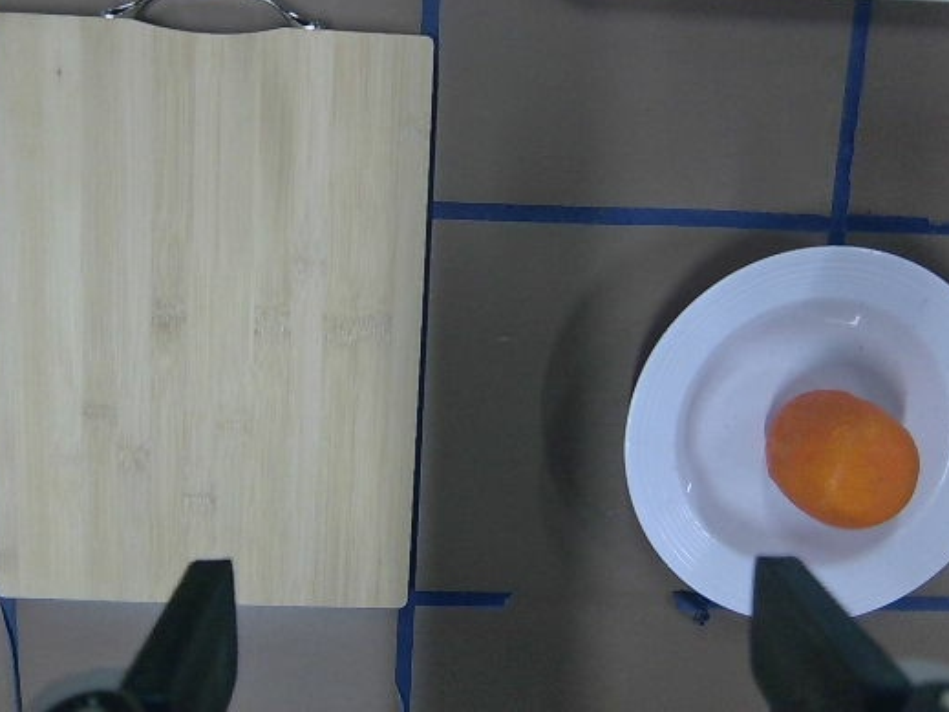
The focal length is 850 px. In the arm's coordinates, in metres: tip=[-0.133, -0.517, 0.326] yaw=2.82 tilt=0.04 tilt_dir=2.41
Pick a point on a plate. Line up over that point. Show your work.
Plate: at (863, 323)
Going straight down, the gripper lands at: (423, 303)
Gap right in the image ≈ 0.251 m
Gap up in the image ≈ -0.016 m
Image right, in the arm's axes = (cos(yaw), sin(yaw)) = (cos(2.82), sin(2.82)) = (-0.949, 0.316)
Image up, in the arm's axes = (-sin(yaw), cos(yaw)) = (-0.316, -0.949)
Move = gap right × image right + gap up × image up = 0.251 × (-0.949, 0.316) + (-0.016) × (-0.316, -0.949) = (-0.233, 0.095) m
Goal = tip + move = (-0.133, -0.517) + (-0.233, 0.095) = (-0.366, -0.422) m
Length of the move = √((-0.233)² + 0.095²) = 0.252 m
Lined up already (within 0.02 m)? 0.252 ≥ 0.02, so no
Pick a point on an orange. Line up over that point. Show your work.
Orange: at (843, 460)
Going straight down, the gripper lands at: (423, 303)
Gap right in the image ≈ 0.215 m
Gap up in the image ≈ -0.078 m
Image right, in the arm's axes = (cos(yaw), sin(yaw)) = (cos(2.82), sin(2.82)) = (-0.949, 0.316)
Image up, in the arm's axes = (-sin(yaw), cos(yaw)) = (-0.316, -0.949)
Move = gap right × image right + gap up × image up = 0.215 × (-0.949, 0.316) + (-0.078) × (-0.316, -0.949) = (-0.179, 0.142) m
Goal = tip + move = (-0.133, -0.517) + (-0.179, 0.142) = (-0.312, -0.375) m
Length of the move = √((-0.179)² + 0.142²) = 0.228 m
Lined up already (within 0.02 m)? 0.228 ≥ 0.02, so no
